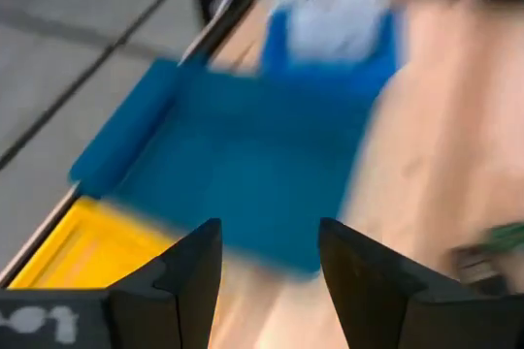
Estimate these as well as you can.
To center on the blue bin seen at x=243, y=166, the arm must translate left.
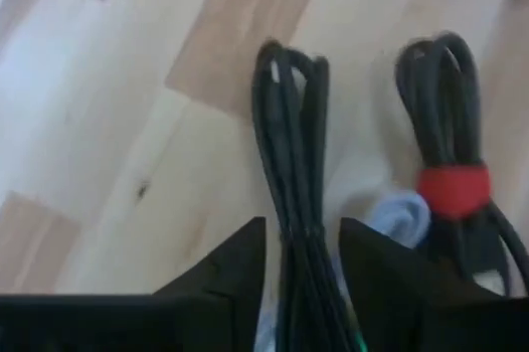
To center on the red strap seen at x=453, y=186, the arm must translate right.
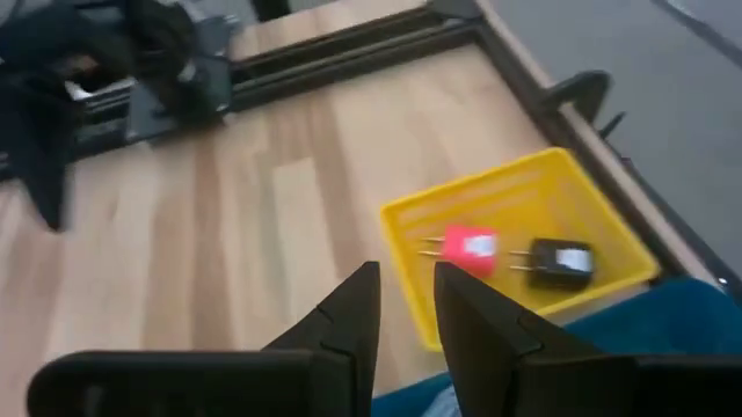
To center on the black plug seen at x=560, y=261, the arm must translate right.
